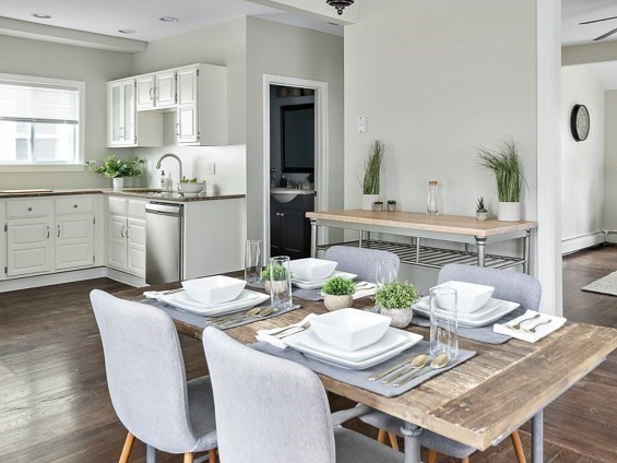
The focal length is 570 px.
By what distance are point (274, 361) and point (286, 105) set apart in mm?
5286

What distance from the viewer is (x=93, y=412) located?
294 centimetres

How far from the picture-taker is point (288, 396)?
44.8 inches

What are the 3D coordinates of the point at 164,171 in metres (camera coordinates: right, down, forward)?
(-1.56, -0.67, 6.31)

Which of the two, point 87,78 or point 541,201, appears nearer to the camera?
point 541,201

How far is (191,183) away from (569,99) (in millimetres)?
4969

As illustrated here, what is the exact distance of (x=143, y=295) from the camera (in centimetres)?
220

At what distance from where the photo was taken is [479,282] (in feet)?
6.80

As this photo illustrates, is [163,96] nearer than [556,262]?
No

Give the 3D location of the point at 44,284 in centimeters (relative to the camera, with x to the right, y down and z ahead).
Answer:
(-254, 49, 578)

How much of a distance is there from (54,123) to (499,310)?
5671 mm

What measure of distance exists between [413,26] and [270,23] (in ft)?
5.82

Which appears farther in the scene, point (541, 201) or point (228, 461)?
point (541, 201)

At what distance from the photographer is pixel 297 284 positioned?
7.46 feet

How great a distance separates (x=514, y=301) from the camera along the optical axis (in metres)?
2.02

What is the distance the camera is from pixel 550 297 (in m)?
3.50

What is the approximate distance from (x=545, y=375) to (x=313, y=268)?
1125mm

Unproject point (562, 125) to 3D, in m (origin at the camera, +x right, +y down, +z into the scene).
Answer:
(3.34, -1.40, 7.11)

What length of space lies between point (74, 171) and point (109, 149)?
483mm

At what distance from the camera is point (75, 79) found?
20.6 ft

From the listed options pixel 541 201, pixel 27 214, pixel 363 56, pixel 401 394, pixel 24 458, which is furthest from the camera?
pixel 27 214

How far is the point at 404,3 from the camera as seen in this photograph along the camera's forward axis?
4.17 m

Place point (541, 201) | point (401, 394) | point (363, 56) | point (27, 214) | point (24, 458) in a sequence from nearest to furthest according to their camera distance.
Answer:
point (401, 394) → point (24, 458) → point (541, 201) → point (363, 56) → point (27, 214)
